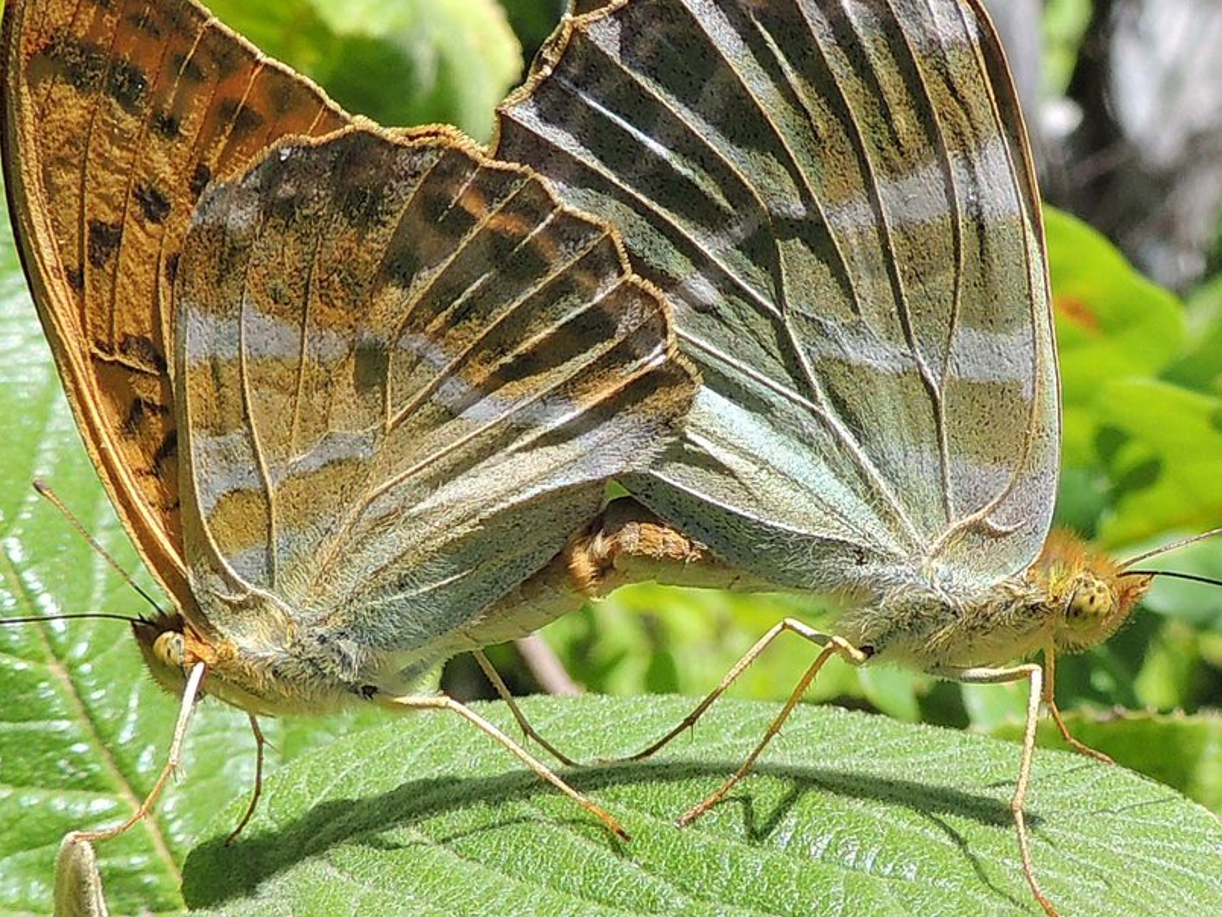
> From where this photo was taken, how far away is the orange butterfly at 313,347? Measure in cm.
around 13.0 cm
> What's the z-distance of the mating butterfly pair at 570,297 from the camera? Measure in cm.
around 13.1 cm
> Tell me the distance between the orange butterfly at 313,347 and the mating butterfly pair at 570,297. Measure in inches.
around 0.5 in
